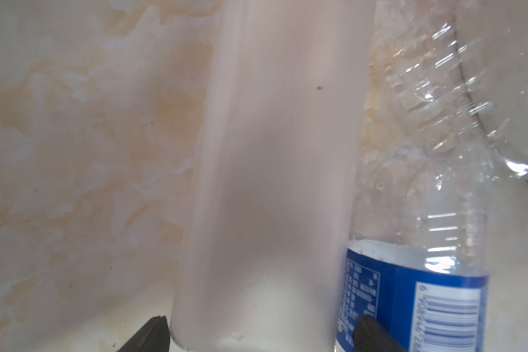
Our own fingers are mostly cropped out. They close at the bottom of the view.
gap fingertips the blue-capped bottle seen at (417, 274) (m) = 0.064
